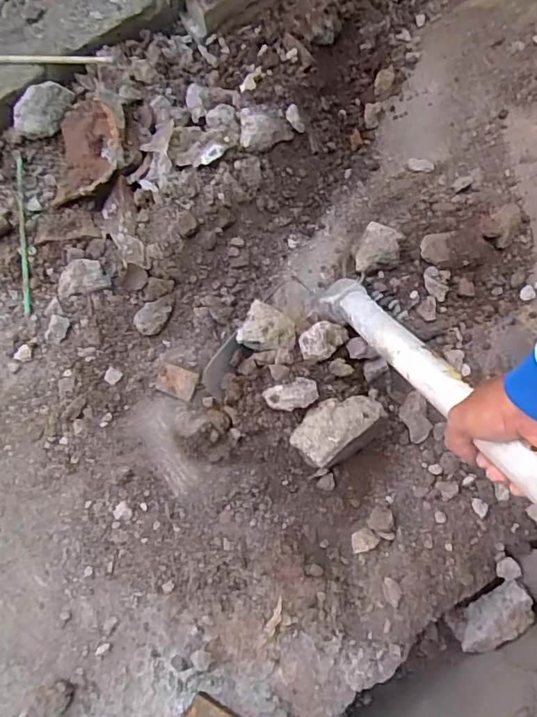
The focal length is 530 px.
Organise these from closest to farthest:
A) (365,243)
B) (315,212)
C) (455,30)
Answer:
(365,243) < (315,212) < (455,30)

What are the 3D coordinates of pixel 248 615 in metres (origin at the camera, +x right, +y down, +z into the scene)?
(-0.027, 0.353, 0.726)

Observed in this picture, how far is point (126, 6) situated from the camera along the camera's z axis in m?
0.921

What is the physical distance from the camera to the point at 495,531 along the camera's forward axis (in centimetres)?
72.2

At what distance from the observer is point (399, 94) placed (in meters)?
0.941

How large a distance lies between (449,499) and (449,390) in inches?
11.31

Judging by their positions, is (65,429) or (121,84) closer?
(65,429)

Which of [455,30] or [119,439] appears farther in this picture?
[455,30]

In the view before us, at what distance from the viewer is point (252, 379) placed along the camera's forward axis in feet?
2.350

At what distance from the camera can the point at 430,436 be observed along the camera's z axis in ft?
2.531

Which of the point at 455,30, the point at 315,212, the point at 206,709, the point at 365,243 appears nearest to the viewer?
the point at 206,709

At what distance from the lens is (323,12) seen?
85.6 cm

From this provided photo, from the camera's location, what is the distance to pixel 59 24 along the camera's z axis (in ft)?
3.028

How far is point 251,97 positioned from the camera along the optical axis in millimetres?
864

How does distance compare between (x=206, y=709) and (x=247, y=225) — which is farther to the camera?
(x=247, y=225)

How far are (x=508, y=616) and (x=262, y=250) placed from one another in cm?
64.1

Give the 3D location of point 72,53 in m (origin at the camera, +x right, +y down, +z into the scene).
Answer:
(-0.335, -0.522, 0.904)

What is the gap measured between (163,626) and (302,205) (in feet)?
2.186

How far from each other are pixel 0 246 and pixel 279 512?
0.636 m

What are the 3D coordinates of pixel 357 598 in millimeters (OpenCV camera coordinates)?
(121, 327, 721)

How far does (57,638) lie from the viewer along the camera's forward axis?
729 mm

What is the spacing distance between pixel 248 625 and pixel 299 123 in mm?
748

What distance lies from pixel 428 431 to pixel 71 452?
1.724 feet
